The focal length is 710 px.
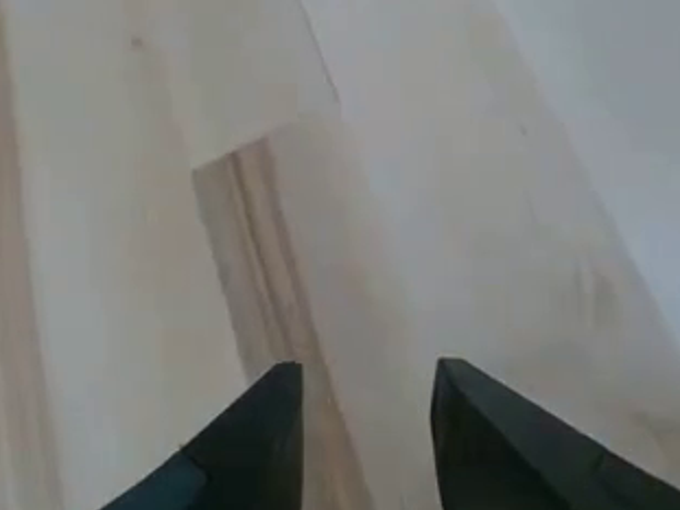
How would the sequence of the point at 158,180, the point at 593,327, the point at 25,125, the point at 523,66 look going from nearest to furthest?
the point at 593,327 < the point at 523,66 < the point at 158,180 < the point at 25,125

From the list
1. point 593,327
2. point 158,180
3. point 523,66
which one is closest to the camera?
point 593,327

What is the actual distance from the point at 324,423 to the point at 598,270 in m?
0.065

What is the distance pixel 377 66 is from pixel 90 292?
0.093m

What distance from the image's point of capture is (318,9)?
18.9 centimetres

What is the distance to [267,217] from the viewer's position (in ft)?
0.567

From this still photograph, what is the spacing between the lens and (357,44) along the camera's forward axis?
182 millimetres

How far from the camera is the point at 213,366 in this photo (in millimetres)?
164

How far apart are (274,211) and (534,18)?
7.6 centimetres

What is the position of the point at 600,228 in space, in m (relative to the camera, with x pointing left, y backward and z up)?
(-0.053, -0.148, 0.005)

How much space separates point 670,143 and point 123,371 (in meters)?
0.133

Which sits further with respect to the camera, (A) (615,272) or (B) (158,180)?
(B) (158,180)

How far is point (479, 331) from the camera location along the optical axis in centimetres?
14.9

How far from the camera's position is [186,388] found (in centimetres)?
16.4

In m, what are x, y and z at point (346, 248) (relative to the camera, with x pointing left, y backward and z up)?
(-0.001, -0.164, 0.001)

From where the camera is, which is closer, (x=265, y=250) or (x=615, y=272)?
(x=615, y=272)

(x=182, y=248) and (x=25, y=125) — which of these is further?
(x=25, y=125)

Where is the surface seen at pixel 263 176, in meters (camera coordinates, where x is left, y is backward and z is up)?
(0.019, -0.177, 0.020)

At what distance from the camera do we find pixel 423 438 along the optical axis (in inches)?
5.70

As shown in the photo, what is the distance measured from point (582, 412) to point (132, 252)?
4.48 inches

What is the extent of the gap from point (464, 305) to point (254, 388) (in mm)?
70

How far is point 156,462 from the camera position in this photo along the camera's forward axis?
0.525ft

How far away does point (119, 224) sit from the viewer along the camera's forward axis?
0.611 feet
